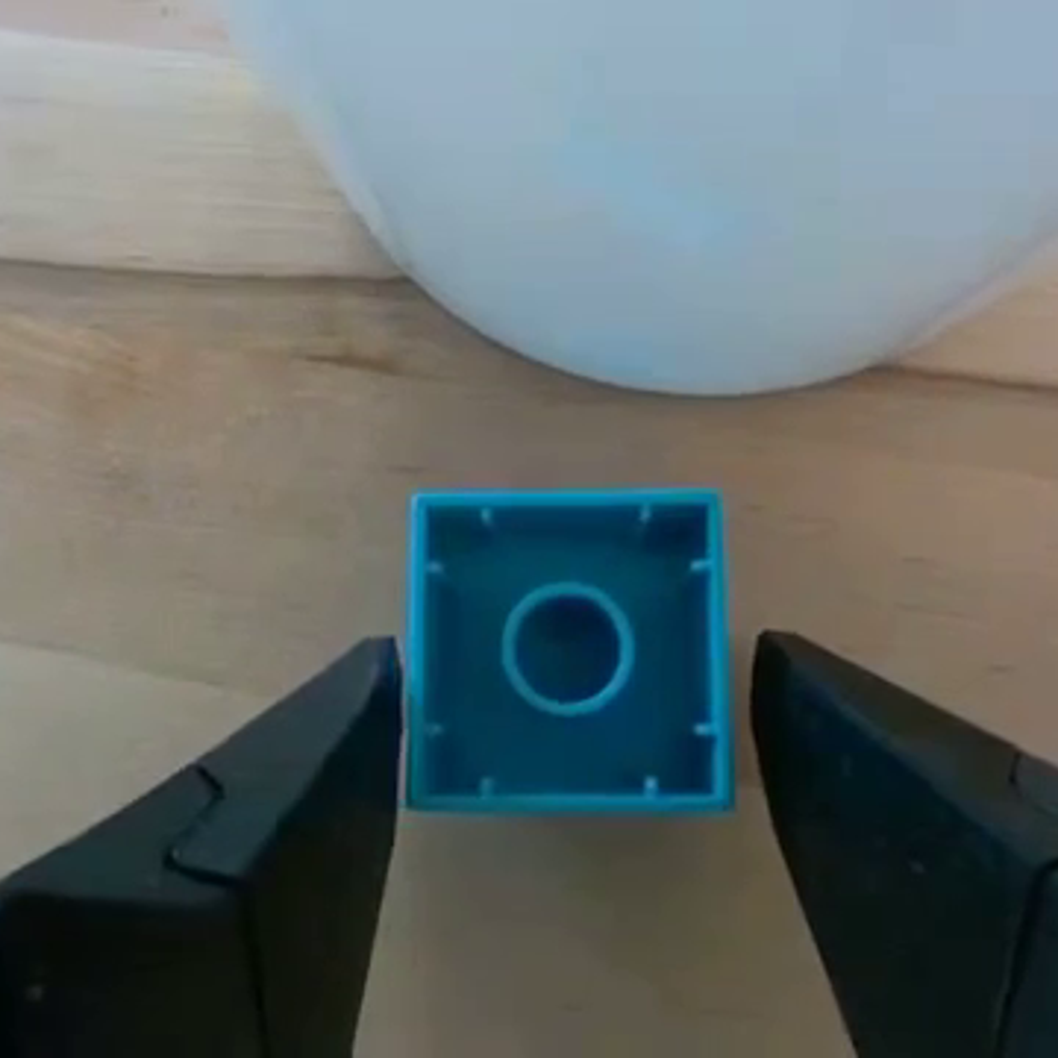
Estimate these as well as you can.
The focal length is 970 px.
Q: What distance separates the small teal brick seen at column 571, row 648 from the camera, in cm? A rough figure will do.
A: 10cm
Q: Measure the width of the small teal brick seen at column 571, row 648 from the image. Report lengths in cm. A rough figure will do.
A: 3cm
